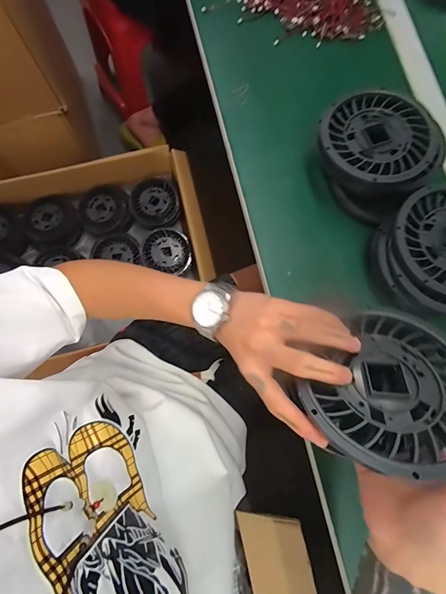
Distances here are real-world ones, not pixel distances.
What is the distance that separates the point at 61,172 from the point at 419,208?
0.80m

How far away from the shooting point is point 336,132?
0.38m

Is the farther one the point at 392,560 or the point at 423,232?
the point at 423,232

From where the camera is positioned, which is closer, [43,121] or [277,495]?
[277,495]

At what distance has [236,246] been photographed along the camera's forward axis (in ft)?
3.49

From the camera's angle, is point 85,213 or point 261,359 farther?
point 85,213

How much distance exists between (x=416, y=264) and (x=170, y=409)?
366 millimetres

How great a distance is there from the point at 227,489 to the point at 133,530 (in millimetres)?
134

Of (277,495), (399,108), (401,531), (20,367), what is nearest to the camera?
(401,531)

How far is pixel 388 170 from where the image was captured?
0.35m

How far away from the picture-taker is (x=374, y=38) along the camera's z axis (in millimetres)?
480

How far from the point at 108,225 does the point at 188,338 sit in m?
0.50

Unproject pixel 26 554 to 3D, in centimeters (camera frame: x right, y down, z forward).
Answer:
(-12.7, 16.7, 19.4)

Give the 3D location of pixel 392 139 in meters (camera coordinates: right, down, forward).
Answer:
(0.208, -0.194, 0.368)

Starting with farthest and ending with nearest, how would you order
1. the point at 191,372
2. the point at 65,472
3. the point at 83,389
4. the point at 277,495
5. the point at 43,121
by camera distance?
1. the point at 43,121
2. the point at 277,495
3. the point at 191,372
4. the point at 83,389
5. the point at 65,472

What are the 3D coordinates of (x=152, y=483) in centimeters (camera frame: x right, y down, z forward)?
(-8.4, 22.3, 35.8)

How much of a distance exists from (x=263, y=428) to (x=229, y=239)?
63.4 centimetres

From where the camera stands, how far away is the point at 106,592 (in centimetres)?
22.7

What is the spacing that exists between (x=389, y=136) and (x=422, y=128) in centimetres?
4.1

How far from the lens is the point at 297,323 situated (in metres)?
0.24

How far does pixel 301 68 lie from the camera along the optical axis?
18.40 inches

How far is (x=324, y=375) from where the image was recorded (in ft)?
0.70

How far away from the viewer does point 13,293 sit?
307 millimetres
